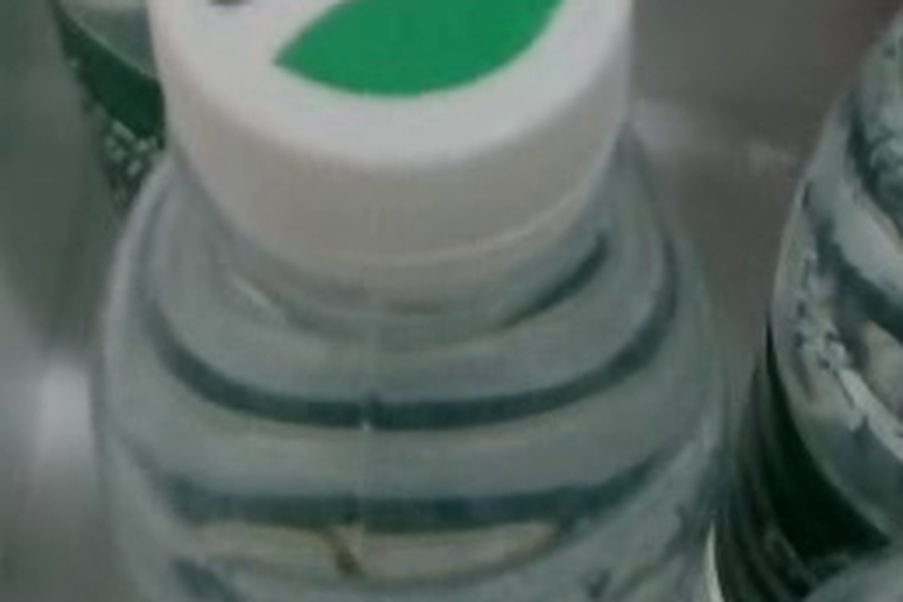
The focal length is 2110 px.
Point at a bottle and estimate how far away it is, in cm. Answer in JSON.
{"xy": [407, 390], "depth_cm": 16.2}
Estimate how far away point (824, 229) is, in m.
0.210
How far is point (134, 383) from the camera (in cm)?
17.6
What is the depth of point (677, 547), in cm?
19.8
